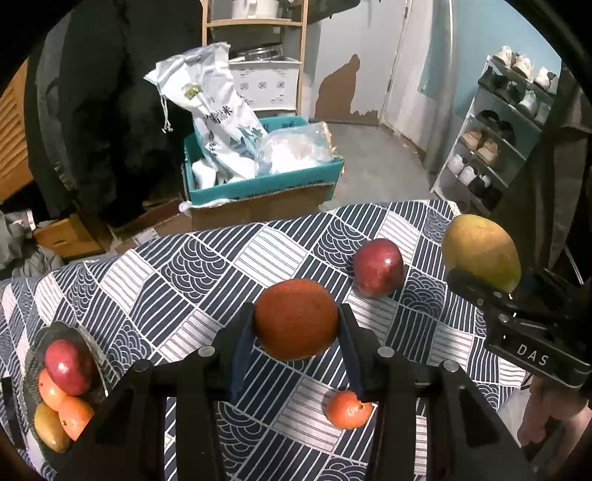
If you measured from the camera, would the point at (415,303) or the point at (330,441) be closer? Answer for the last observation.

I'd say the point at (330,441).

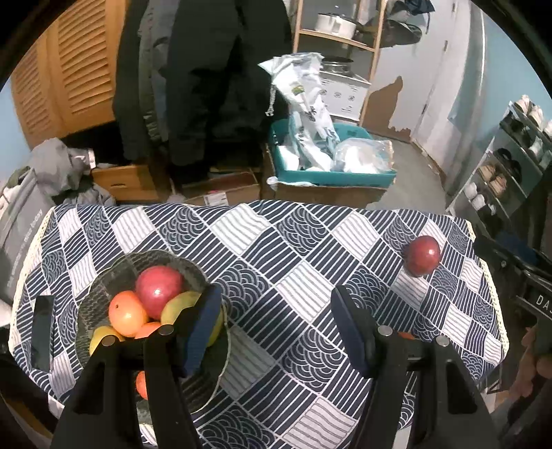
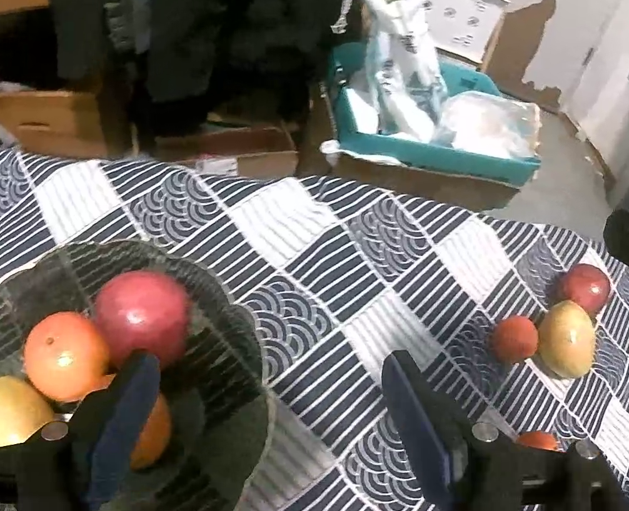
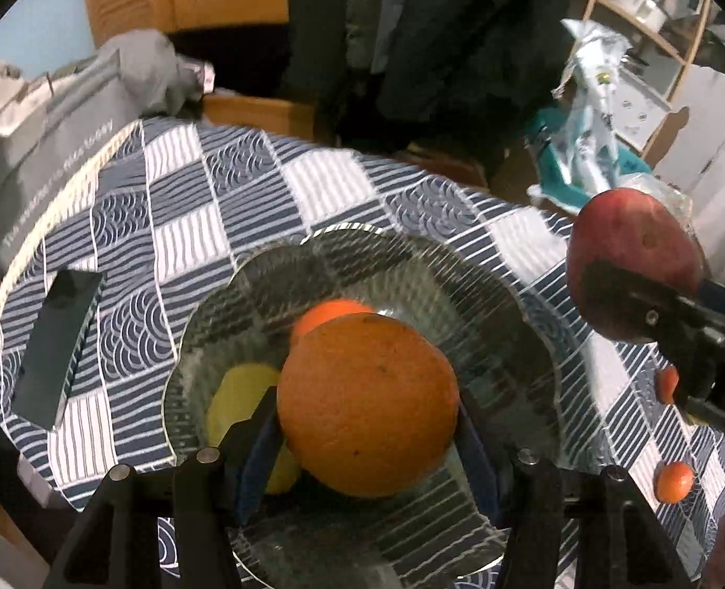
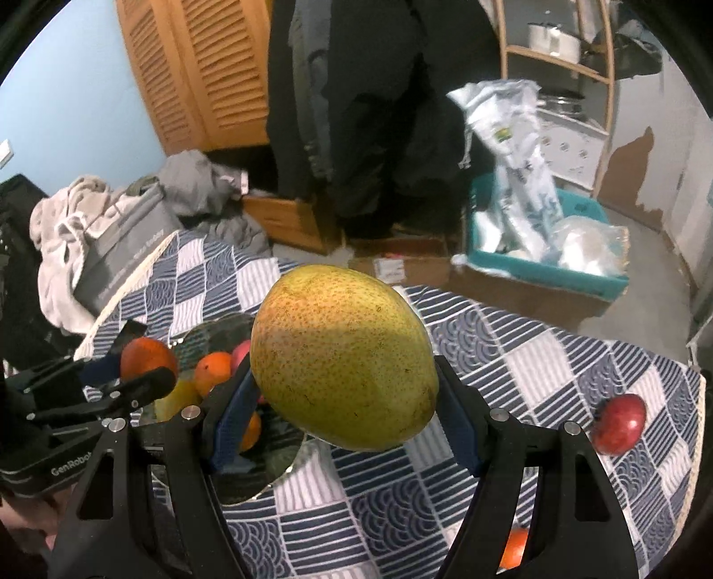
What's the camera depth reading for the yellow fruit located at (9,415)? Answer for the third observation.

17.0 cm from the camera.

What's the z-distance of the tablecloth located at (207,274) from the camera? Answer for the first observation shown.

The camera is 27.9 cm from the tablecloth located at (207,274).

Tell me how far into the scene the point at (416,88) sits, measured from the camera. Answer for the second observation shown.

112.3 cm or so.

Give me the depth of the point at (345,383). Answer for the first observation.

22.7 cm or so.

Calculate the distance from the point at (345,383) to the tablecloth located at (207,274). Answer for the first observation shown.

roughly 21.8 cm

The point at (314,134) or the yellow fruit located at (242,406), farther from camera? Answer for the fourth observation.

The point at (314,134) is deeper.

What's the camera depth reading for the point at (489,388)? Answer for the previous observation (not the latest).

The depth is 22.0 cm.

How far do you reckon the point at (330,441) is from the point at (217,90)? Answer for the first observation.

That's roughly 66.6 cm.

